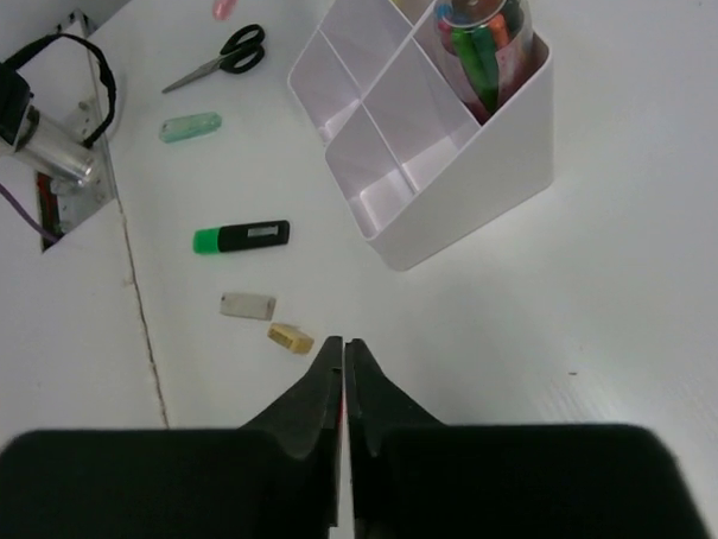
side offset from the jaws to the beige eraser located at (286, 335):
left by 0.05 meters
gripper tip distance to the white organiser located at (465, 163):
0.18 meters
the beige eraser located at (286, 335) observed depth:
0.39 meters
